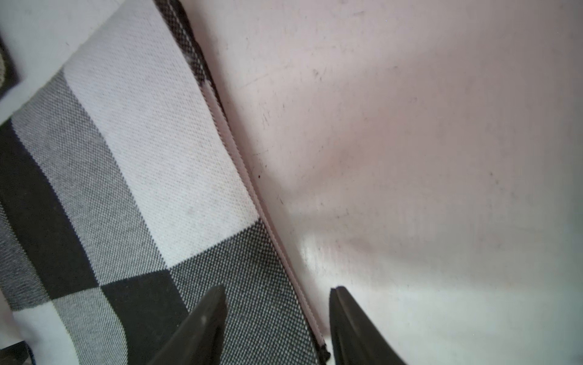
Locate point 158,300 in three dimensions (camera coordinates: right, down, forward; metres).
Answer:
(-0.084, 0.074, 0.138)

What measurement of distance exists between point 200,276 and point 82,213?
3.76 inches

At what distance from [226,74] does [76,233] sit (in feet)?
0.500

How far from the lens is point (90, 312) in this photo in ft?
0.540

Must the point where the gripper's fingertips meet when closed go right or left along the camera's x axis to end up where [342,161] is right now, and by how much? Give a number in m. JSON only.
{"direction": "right", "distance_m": 0.032}

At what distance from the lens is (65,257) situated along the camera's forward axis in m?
0.158

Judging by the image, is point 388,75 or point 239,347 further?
point 239,347

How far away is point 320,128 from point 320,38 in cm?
4.1

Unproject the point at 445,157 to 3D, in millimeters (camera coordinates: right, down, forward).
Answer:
(80, -12, 100)

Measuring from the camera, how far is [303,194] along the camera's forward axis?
12.1 cm

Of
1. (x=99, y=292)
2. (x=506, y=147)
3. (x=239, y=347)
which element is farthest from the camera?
(x=99, y=292)

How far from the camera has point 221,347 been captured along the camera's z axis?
8.8 cm

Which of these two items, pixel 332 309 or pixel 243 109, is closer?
pixel 332 309

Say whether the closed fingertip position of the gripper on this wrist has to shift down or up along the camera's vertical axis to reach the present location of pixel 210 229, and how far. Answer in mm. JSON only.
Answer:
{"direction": "up", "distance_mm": 25}

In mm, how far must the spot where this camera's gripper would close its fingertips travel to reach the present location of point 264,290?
30

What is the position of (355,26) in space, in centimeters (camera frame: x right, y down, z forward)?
(3.6, -7.0, 9.9)

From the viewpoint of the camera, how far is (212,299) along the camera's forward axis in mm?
81

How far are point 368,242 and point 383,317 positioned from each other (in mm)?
46

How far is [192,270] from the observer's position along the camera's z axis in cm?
12.6

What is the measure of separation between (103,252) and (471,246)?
0.226m

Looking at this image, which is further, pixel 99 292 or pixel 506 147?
pixel 99 292

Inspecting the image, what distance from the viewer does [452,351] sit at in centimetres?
11.6

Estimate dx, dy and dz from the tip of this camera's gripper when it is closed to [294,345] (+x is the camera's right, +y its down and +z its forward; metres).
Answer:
(0.007, 0.039, 0.025)

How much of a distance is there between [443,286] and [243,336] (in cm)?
11.9

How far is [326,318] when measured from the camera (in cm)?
13.4

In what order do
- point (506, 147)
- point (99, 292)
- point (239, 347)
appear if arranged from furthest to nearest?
point (99, 292), point (239, 347), point (506, 147)

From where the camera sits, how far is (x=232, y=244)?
0.120 meters
